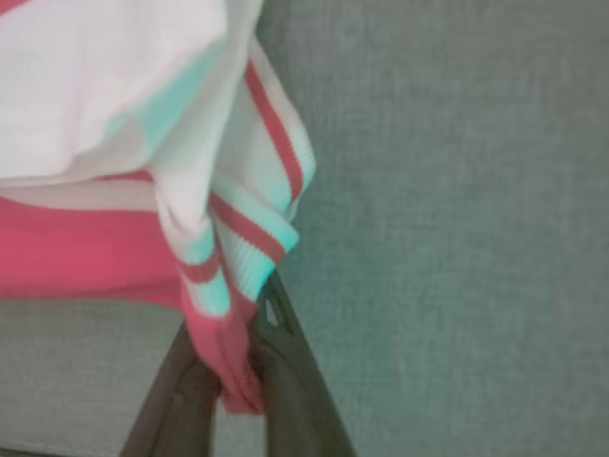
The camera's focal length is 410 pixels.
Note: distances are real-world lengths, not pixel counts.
Between the spot at column 598, row 41 and the spot at column 118, row 425, how far is it? -> 216mm.
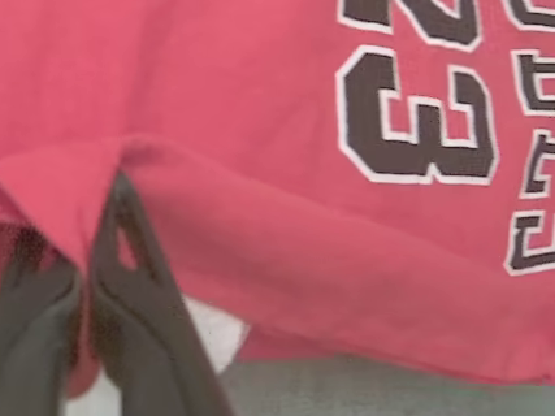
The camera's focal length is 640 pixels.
Between the spot at column 514, row 321 and the spot at column 157, row 16, how far is it? -> 148mm.
